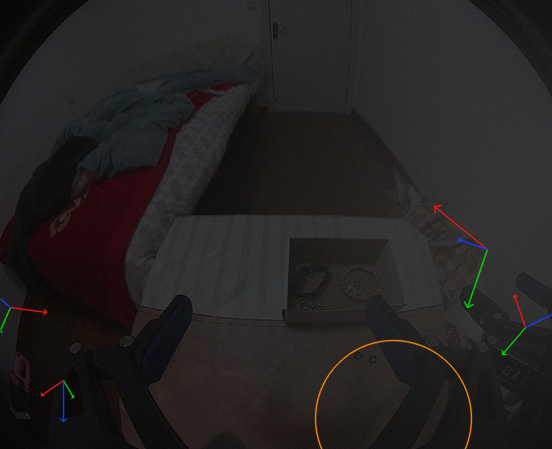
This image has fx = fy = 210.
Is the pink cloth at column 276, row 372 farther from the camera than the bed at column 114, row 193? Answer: Nope.
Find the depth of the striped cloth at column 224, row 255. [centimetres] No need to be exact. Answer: 39
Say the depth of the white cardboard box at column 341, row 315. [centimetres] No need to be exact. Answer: 27
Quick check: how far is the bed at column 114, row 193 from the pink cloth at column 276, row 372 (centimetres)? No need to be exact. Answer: 58
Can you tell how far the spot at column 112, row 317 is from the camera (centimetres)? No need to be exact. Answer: 44
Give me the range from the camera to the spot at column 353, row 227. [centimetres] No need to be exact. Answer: 42
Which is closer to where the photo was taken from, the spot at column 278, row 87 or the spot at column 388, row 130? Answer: spot at column 388, row 130
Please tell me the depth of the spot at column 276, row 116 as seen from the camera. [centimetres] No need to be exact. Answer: 191
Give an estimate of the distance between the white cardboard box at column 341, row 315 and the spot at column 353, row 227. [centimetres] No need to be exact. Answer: 21
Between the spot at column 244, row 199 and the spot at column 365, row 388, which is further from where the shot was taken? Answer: spot at column 244, row 199
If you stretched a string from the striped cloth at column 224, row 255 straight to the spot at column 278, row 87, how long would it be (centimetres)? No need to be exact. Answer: 208
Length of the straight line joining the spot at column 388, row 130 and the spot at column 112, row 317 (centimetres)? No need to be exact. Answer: 189
